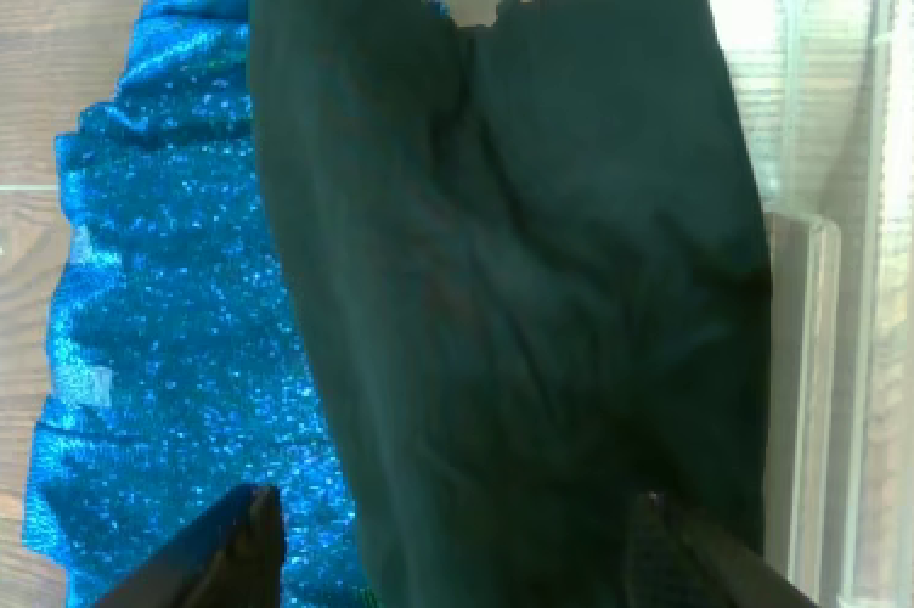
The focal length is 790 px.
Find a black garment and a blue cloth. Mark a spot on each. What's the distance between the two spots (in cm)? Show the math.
Black garment: pixel (511, 186), depth ~ 20.8 cm
Blue cloth: pixel (181, 409), depth ~ 23.0 cm
Gap across the image ~ 11.4 cm
Depth gap = 23.0 - 20.8 = 2.2 cm
Total distance = sqrt(gap across the image**2 + depth gap**2) = sqrt(11.4**2 + 2.2**2) = 11.6 cm
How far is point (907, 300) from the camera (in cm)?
11.0
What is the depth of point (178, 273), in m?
0.235
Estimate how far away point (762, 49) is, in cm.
24.0
